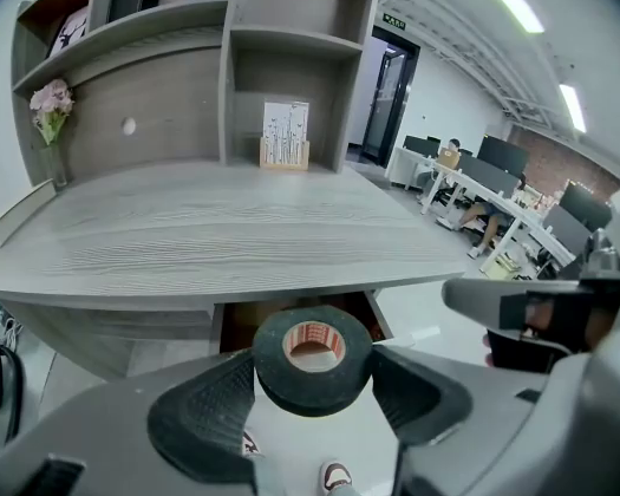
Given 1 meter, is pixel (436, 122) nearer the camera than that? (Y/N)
N

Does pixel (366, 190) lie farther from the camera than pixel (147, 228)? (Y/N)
Y

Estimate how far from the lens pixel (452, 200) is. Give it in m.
approx. 2.324 meters

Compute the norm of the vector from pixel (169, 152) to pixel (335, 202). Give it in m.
approx. 0.481 meters

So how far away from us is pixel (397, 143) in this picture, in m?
approx. 2.861 meters

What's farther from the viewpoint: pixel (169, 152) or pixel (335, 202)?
pixel (169, 152)

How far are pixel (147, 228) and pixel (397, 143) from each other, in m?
approx. 3.748 meters

